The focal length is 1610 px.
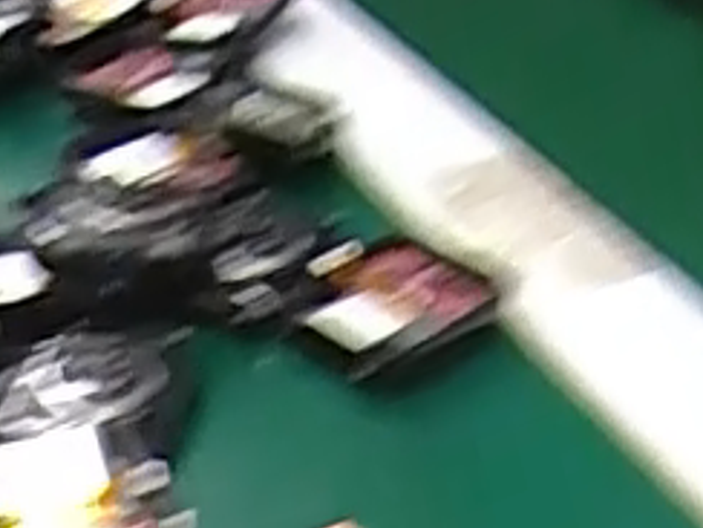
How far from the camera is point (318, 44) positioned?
0.481 meters

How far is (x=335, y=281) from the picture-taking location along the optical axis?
357 mm

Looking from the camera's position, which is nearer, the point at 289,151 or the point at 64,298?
the point at 64,298

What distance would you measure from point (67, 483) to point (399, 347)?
0.287 ft

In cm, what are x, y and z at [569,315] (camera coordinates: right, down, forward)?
(4.9, 1.2, 35.7)

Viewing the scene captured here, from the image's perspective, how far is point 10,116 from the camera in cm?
44.7

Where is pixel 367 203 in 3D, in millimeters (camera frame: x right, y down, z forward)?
(4, -15, 392)

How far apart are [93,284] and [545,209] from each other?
0.386 ft

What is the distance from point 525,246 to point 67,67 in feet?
0.488

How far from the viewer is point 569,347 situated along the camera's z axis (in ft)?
1.149

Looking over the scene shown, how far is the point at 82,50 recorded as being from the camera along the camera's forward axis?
1.509 feet

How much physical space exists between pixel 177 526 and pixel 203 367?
64mm

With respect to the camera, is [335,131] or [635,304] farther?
[335,131]

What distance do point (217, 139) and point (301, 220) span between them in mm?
35

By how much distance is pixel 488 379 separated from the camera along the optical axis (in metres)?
0.333

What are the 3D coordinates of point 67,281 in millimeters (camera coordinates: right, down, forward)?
(-61, 4, 346)

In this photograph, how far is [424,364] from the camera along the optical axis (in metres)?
0.340

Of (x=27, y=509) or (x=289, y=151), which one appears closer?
(x=27, y=509)

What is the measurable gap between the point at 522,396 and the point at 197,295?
0.078 meters

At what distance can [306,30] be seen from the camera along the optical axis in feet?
1.577

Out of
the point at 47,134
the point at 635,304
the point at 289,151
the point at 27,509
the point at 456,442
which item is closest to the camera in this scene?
the point at 27,509

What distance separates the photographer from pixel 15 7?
464 millimetres

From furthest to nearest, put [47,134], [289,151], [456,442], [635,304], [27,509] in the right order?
[47,134] > [289,151] > [635,304] > [456,442] > [27,509]
